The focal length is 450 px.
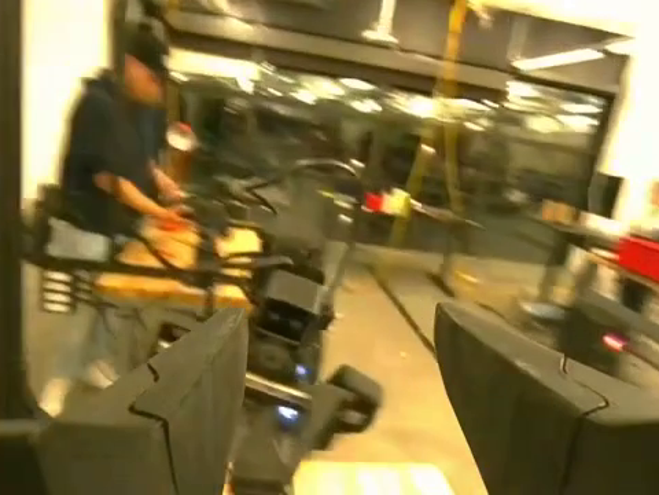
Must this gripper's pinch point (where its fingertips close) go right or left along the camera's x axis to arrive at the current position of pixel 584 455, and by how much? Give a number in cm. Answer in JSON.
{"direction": "right", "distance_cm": 2.9}

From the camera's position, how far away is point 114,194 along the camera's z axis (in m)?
1.70

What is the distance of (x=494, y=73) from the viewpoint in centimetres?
473.3

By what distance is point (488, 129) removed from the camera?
4888 mm

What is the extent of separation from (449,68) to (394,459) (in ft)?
12.96

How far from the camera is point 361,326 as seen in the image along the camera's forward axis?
141.81 inches

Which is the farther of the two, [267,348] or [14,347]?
[14,347]

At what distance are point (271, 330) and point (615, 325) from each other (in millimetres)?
3467

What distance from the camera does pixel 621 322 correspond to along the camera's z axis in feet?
10.33

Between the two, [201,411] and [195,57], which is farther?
[195,57]

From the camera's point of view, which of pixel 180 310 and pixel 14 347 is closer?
pixel 14 347

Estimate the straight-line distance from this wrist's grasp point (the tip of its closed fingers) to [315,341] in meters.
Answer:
0.27

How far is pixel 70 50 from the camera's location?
2.76 m

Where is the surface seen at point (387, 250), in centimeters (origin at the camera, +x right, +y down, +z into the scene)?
(65.8, 3.8, 516.3)

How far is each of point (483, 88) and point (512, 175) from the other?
99.6 centimetres

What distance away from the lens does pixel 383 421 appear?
8.189 feet

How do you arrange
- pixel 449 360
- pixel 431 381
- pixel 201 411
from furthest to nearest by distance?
pixel 431 381, pixel 449 360, pixel 201 411

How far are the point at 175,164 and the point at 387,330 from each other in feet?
6.89

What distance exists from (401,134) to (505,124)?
1.13 metres

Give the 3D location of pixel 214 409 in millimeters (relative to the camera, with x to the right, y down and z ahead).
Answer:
(-20, 27, 75)

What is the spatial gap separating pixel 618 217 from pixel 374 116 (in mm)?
2461

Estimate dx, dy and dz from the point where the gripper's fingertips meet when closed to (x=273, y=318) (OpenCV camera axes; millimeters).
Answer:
(-51, 39, 251)

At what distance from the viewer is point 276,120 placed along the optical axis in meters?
4.75

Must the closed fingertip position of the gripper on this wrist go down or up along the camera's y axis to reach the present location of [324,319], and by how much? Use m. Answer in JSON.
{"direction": "down", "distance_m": 0.040}

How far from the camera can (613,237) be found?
376.4 cm

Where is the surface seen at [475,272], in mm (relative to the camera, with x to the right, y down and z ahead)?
(1679, 292, 5245)

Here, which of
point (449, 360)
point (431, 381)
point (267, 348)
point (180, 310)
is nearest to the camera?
point (449, 360)
